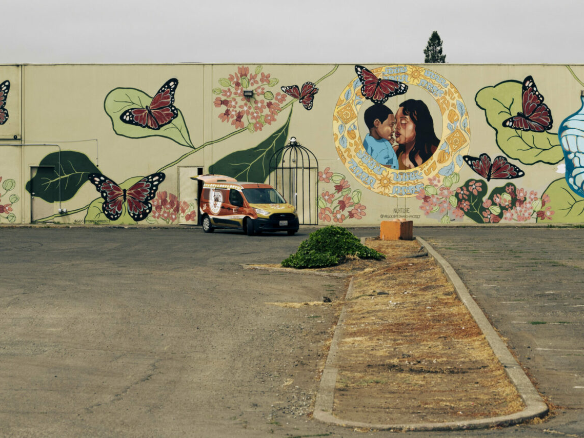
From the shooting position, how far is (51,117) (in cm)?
3446

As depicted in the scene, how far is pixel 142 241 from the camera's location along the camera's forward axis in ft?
77.1

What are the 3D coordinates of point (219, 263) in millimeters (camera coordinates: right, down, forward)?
(-1582, 975, 17363)

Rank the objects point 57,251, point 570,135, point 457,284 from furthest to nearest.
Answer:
point 570,135
point 57,251
point 457,284

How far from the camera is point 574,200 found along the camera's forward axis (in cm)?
3286

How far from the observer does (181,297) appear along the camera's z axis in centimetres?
1220

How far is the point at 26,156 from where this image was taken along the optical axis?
34.5 metres

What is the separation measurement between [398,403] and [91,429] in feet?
7.53

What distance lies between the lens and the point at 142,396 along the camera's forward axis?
648cm

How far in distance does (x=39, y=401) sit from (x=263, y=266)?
10369 mm

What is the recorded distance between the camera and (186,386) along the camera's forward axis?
22.4 ft

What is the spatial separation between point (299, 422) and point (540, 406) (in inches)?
69.9

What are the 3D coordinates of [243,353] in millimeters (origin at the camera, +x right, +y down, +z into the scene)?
(-508, 1413, 8275)

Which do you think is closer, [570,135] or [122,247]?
[122,247]

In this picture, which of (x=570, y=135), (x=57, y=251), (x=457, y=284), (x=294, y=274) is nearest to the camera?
(x=457, y=284)

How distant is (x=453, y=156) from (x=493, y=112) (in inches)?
102

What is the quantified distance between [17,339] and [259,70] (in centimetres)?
2599

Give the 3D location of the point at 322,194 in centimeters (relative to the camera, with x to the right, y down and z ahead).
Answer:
(132, -104, 3345)

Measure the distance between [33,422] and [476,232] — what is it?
2291cm

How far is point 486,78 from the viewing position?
33279 mm

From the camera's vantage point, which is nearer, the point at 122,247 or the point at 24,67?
the point at 122,247

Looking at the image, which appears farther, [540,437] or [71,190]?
[71,190]

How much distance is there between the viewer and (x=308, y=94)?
33636 millimetres
